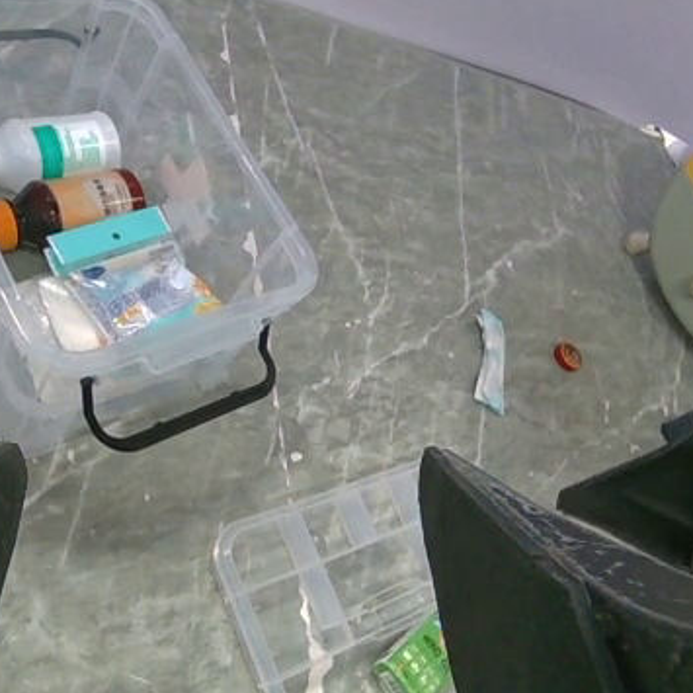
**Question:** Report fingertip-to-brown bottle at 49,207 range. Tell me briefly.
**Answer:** Something like 33.5 centimetres.

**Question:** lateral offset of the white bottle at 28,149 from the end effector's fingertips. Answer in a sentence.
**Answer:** I'd say 13.8 centimetres left.

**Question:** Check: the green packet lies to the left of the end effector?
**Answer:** No

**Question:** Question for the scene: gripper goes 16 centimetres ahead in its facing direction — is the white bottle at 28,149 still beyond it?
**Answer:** Yes

